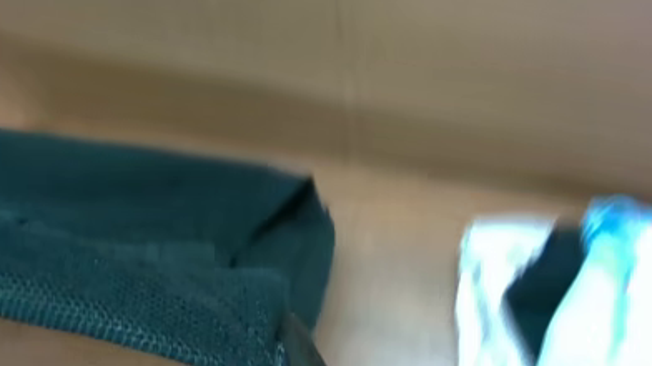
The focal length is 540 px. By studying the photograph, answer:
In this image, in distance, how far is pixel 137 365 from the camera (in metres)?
0.461

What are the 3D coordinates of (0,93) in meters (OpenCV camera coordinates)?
(-0.403, -0.109, 0.619)

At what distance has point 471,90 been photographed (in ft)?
1.429

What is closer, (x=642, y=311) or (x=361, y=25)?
(x=642, y=311)

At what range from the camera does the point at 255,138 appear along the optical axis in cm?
57.1

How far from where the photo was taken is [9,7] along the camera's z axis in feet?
1.519

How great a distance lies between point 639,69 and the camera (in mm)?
384

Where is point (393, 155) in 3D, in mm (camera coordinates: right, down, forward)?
(64, -28, 538)

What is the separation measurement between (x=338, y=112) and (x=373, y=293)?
164 mm

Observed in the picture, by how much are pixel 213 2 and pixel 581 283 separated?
1.039 feet

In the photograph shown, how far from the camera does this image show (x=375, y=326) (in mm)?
471

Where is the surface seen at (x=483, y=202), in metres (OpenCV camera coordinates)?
(0.146, 0.017, 0.530)

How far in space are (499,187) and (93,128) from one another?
17.75 inches

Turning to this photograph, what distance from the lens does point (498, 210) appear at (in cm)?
52.5

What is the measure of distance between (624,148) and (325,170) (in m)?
0.261

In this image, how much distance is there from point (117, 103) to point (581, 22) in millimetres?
452

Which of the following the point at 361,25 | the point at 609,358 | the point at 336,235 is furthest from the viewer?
the point at 336,235

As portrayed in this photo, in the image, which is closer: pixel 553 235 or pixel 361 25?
pixel 553 235

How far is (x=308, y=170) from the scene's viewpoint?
564mm

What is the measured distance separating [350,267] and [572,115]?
22.2 cm

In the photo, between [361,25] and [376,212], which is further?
[376,212]

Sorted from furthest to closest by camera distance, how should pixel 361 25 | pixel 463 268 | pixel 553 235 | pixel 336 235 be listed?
pixel 336 235 > pixel 463 268 > pixel 361 25 > pixel 553 235

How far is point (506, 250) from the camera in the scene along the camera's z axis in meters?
0.418
